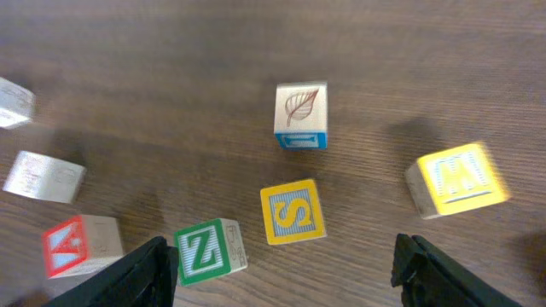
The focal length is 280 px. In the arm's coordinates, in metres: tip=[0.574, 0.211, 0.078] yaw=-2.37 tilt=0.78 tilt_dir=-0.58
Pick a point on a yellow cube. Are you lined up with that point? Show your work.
Yellow cube: pixel (291, 205)
Where the gripper would land if lowered straight down: (299, 251)
Offset right in the picture ≈ 0.001 m
Offset up in the picture ≈ 0.024 m
Picture right, in the arm's axes = (cos(yaw), sin(yaw)) = (cos(-2.37), sin(-2.37)) = (-0.717, -0.697)
Picture up, in the arm's axes = (-sin(yaw), cos(yaw)) = (0.697, -0.717)
Move = offset right · picture right + offset up · picture up = 0.001 · (-0.717, -0.697) + 0.024 · (0.697, -0.717) = (0.016, -0.018) m
Goal = tip + move = (0.574, 0.211) + (0.016, -0.018) = (0.590, 0.193) m
Length of the move = √(0.016² + (-0.018)²) = 0.024 m
Lined up (within 0.02 m)? 0.024 ≥ 0.02, so no
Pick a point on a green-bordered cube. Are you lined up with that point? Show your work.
Green-bordered cube: pixel (209, 242)
Where the gripper would land if lowered straight down: (299, 251)
Offset right in the picture ≈ -0.045 m
Offset up in the picture ≈ 0.005 m
Picture right, in the arm's axes = (cos(yaw), sin(yaw)) = (cos(-2.37), sin(-2.37)) = (-0.717, -0.697)
Picture up, in the arm's axes = (-sin(yaw), cos(yaw)) = (0.697, -0.717)
Move = offset right · picture right + offset up · picture up = -0.045 · (-0.717, -0.697) + 0.005 · (0.697, -0.717) = (0.036, 0.028) m
Goal = tip + move = (0.574, 0.211) + (0.036, 0.028) = (0.610, 0.239) m
Length of the move = √(0.036² + 0.028²) = 0.046 m
Lined up (within 0.02 m)? 0.046 ≥ 0.02, so no
